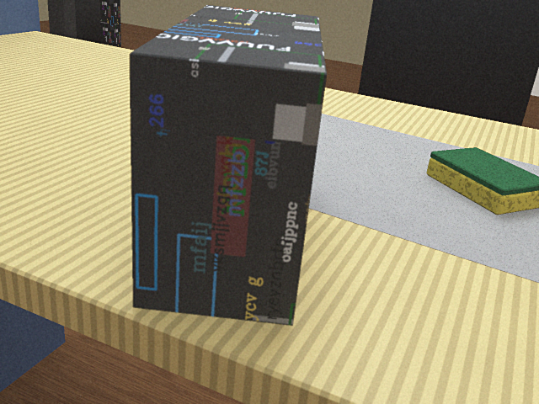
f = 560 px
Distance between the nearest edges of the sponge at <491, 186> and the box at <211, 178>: 5.3in
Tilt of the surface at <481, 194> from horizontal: 90 deg
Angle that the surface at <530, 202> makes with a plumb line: 0 deg
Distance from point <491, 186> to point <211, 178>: 11.8in
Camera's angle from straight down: 65 deg
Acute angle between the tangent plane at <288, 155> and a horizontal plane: 90 deg
